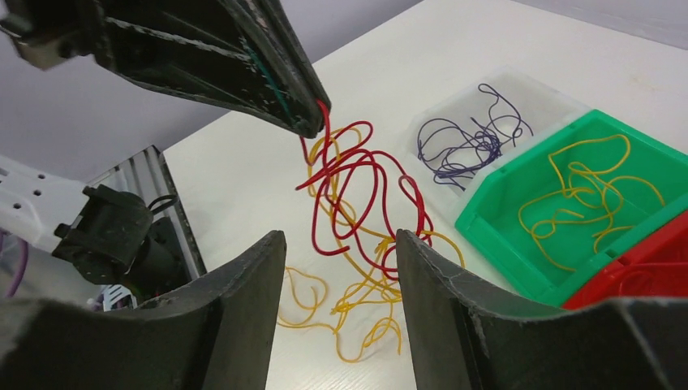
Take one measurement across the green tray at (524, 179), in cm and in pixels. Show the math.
True size: about 18.3 cm
Opposite edges: (493, 263), (655, 140)
Size in the image = sqrt((655 - 493)^2 + (263 - 140)^2) = 203 px
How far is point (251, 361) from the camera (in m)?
0.10
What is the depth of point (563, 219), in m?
0.37
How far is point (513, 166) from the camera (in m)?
0.34
